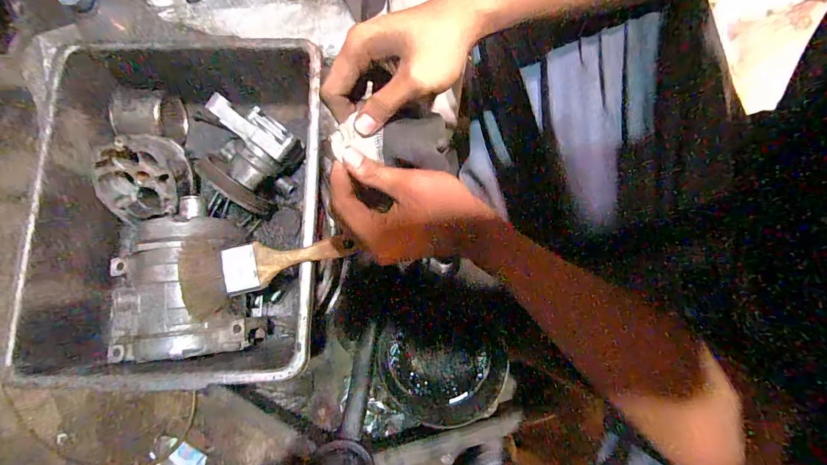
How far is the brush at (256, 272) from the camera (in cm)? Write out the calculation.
Opposite edges: (185, 307), (348, 235)
Physical size across the line of sight ≈ 18.3 cm
Size in the image = √((348 - 185)² + (307 - 235)²) = 178 px
Focal length ≈ 390 px
Depth = focal length · physical size / size in the image = 390 · 18.3 / 178 = 40.1 cm
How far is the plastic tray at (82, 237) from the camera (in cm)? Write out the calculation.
Opposite edges: (156, 41), (156, 391)
Physical size across the line of sight ≈ 43.2 cm
Size in the image = 391 - 41 = 350 px
Depth = focal length · physical size / size in the image = 390 · 43.2 / 350 = 48.1 cm
